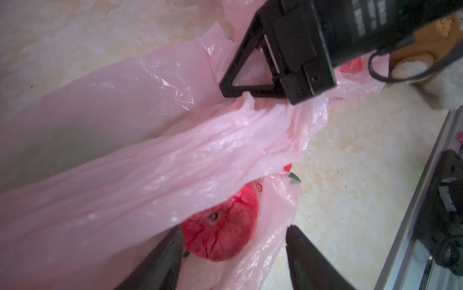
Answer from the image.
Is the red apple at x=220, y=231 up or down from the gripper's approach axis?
down

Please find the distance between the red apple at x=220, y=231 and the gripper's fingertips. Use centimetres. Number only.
3.3

